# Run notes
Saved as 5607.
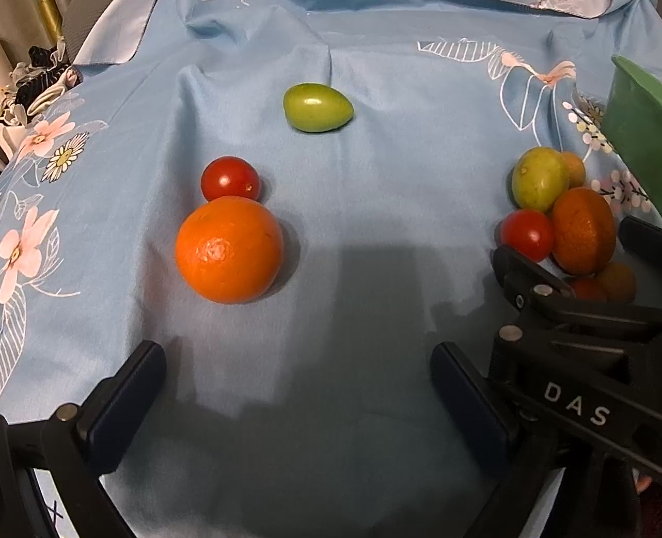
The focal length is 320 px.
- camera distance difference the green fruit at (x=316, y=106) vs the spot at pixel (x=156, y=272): 5 cm
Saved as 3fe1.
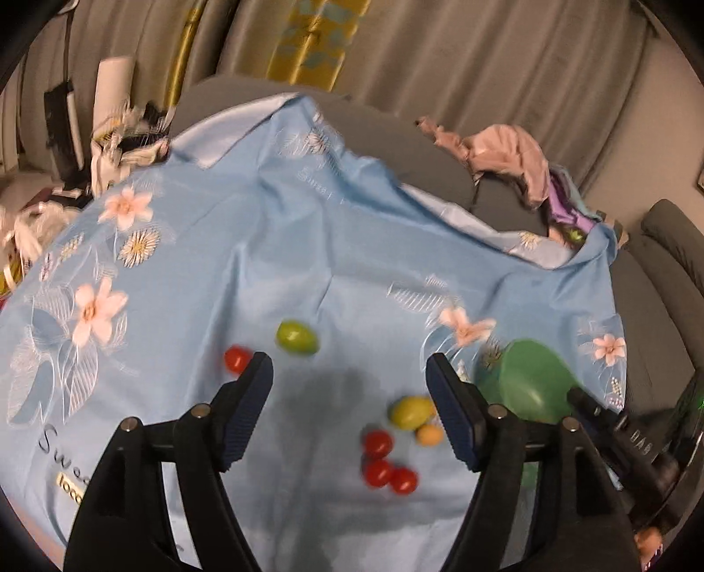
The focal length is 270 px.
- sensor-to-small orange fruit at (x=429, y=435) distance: 23 cm
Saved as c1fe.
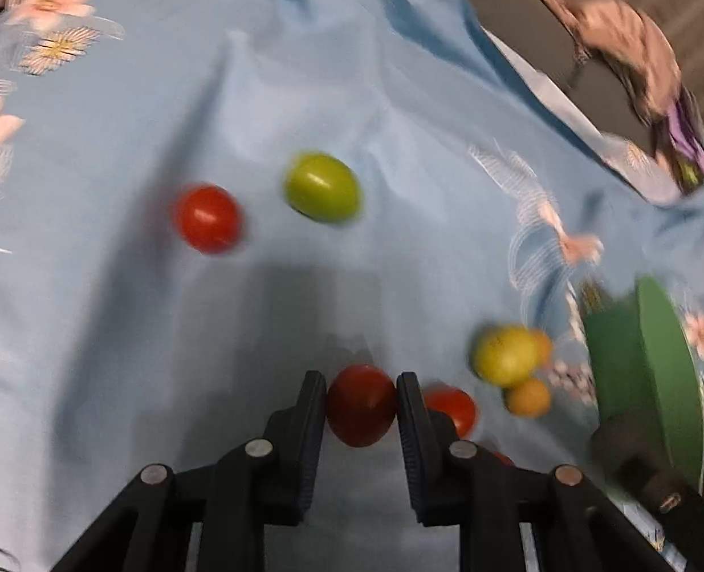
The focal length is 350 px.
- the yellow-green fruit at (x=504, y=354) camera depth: 17 cm
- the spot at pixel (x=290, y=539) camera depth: 11 cm
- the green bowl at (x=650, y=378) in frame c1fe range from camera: 15 cm
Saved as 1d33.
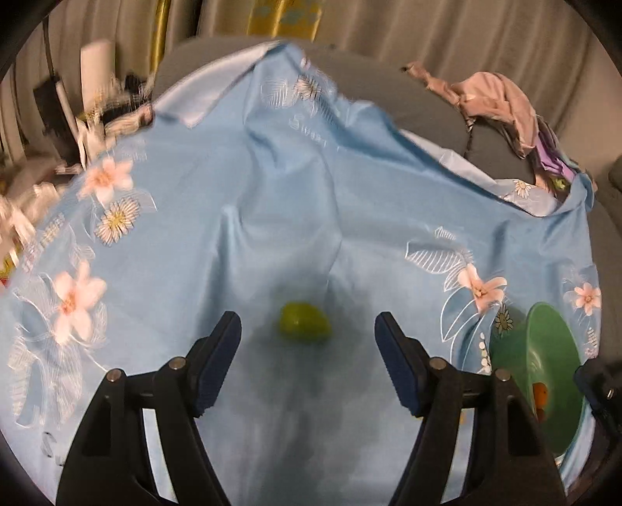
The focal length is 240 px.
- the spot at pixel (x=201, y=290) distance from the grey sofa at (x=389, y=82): 52 cm
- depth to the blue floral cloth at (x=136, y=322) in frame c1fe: 12 cm
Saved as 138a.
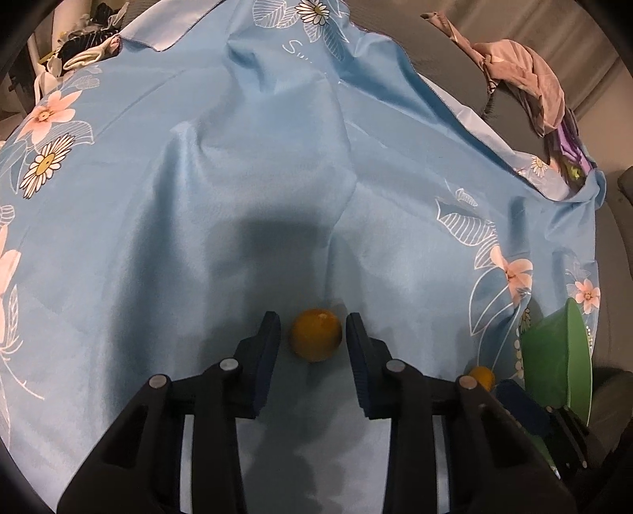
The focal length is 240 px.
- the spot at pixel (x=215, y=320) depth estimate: 11 cm
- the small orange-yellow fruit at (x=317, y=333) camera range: 11 cm
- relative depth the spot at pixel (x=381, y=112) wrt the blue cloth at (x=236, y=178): 18 cm
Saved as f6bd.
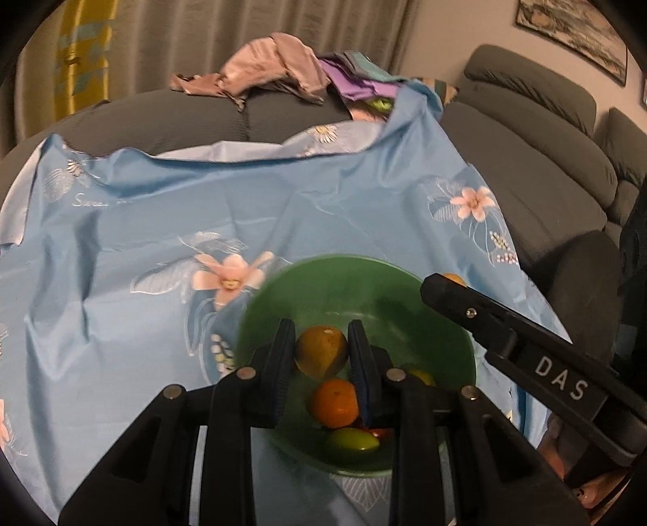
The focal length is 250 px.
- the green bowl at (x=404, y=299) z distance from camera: 26 cm
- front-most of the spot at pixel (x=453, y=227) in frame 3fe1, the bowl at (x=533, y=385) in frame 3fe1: the bowl at (x=533, y=385) in frame 3fe1
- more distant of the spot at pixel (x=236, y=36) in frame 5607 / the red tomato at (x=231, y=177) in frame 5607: the spot at pixel (x=236, y=36) in frame 5607
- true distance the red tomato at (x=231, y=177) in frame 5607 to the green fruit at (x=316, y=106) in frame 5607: 7 cm
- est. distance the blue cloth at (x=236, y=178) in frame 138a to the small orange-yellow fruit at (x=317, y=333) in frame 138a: 9 cm
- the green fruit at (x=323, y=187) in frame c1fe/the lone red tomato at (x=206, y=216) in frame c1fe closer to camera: the lone red tomato
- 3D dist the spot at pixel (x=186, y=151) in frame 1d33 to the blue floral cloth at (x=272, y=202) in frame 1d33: 20 cm
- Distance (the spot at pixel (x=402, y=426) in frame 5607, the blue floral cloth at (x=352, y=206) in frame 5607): 11 cm
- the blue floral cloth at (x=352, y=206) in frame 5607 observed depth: 16 cm
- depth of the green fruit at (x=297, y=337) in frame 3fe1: 25 cm
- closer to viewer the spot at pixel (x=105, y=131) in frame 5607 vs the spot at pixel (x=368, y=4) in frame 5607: the spot at pixel (x=105, y=131) in frame 5607
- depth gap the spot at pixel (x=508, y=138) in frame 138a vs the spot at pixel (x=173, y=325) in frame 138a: 26 cm
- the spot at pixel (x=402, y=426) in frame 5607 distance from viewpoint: 10 cm
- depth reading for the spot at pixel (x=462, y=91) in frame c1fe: 38 cm
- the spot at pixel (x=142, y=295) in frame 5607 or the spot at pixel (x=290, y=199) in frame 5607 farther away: the spot at pixel (x=290, y=199) in frame 5607
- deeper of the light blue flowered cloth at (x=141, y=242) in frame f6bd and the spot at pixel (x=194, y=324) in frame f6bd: the light blue flowered cloth at (x=141, y=242) in frame f6bd
